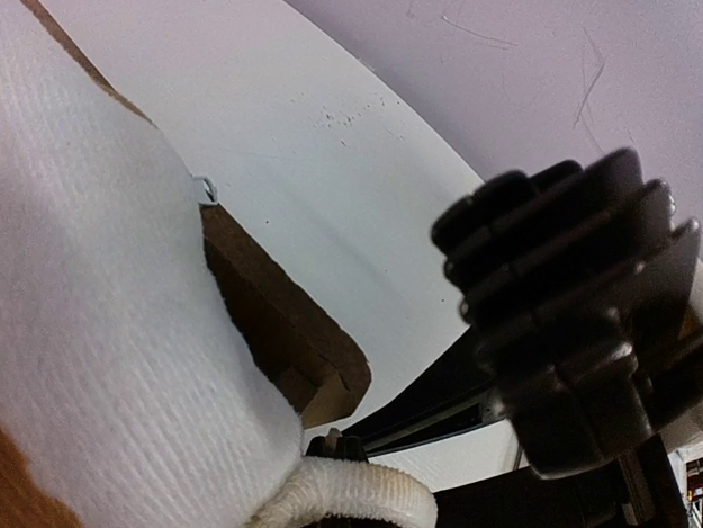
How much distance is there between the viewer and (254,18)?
36.2 cm

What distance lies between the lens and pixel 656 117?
336 millimetres

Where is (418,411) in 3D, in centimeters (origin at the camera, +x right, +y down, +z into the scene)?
(2.1, 4.6, 11.2)

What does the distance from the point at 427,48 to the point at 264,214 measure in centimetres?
34.0

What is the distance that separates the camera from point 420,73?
447 mm

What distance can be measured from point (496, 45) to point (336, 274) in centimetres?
35.5

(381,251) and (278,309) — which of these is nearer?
(278,309)

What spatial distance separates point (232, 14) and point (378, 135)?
21.6 cm

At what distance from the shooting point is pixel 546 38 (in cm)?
35.5

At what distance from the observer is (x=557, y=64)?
1.199 ft

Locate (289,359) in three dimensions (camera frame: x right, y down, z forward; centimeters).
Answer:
(-1.4, 2.2, 8.5)

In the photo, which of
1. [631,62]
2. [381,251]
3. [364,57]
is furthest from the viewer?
[364,57]

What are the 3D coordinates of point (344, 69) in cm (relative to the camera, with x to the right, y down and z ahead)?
(-0.7, -22.5, 40.3)

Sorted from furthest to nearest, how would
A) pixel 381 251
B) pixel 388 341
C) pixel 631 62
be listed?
pixel 631 62 > pixel 381 251 > pixel 388 341

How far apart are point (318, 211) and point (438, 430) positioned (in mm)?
172

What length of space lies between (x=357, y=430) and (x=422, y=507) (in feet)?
0.195

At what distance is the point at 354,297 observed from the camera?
0.244 meters

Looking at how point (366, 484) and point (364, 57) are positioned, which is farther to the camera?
point (364, 57)

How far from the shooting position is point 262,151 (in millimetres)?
263

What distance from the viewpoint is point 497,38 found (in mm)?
381

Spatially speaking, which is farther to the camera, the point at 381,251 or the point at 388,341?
the point at 381,251

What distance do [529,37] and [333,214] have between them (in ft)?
1.097

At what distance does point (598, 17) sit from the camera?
1.018ft
